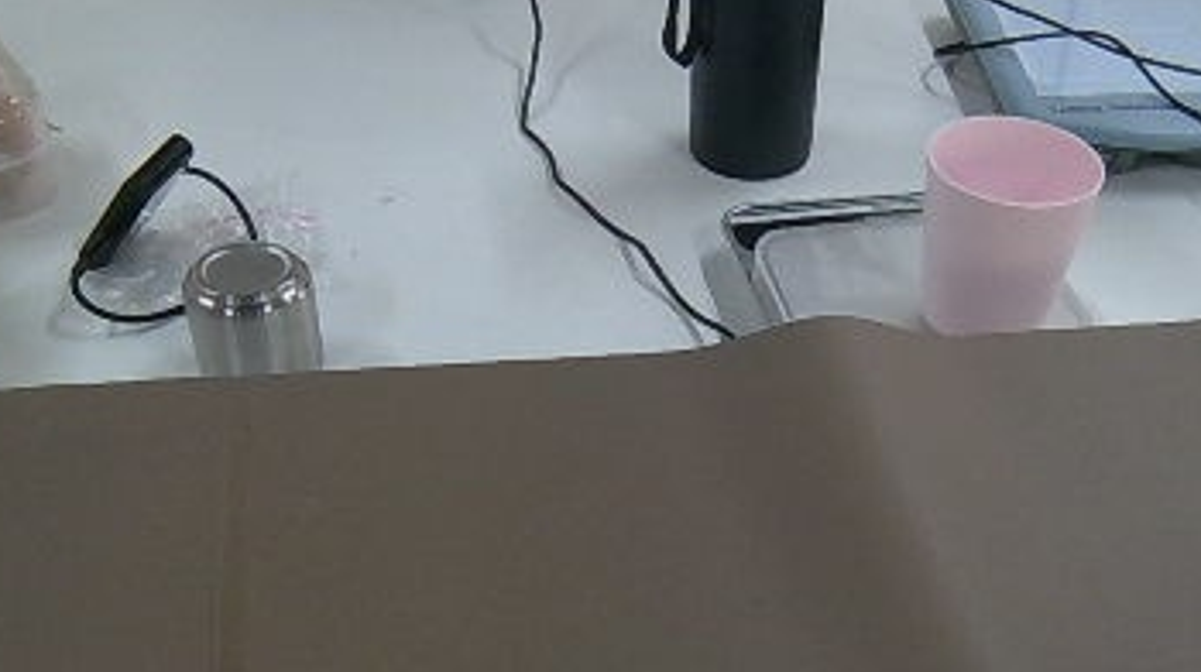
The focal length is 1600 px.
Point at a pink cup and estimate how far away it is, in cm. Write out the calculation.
Position in the image: (1010, 183)
Endpoints: (924, 226), (1086, 226)
Size in the image = 1086 - 924 = 162 px
True size ≈ 6.7 cm
Distance = focal length × true size / size in the image = 1600 × 6.7 / 162 = 66.2 cm
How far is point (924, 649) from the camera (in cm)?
49.3
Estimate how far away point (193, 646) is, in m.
0.479
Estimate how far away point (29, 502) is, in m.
0.522
